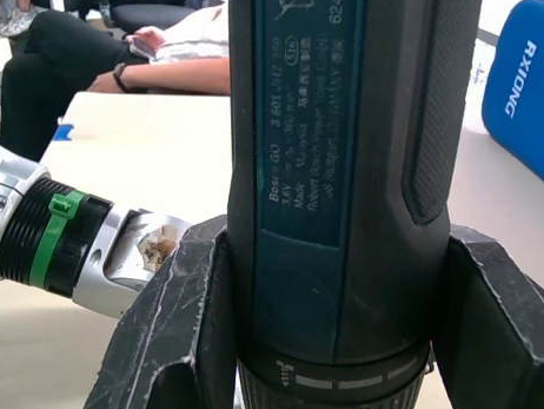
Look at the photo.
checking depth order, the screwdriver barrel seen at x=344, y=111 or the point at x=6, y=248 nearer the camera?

screwdriver barrel seen at x=344, y=111

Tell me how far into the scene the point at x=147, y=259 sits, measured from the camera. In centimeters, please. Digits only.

23.6

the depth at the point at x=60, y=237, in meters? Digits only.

0.225

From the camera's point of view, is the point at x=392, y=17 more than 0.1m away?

No.

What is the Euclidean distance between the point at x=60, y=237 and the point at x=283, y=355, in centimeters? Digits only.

18.1

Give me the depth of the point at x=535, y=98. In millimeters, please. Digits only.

541

